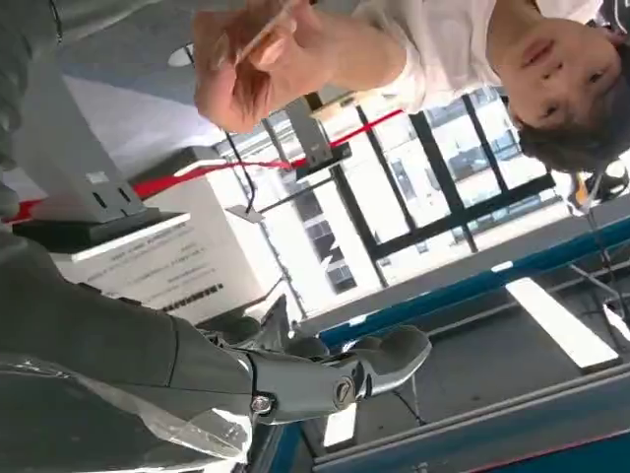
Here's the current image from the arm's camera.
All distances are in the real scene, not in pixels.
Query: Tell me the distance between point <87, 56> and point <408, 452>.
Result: 255.5 cm.
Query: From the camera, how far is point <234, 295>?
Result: 479.1 cm.
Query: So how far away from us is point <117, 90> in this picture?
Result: 263.9 cm.
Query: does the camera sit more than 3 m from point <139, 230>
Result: No.
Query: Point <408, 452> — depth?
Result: 207.5 cm.
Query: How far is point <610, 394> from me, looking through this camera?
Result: 182.3 cm.
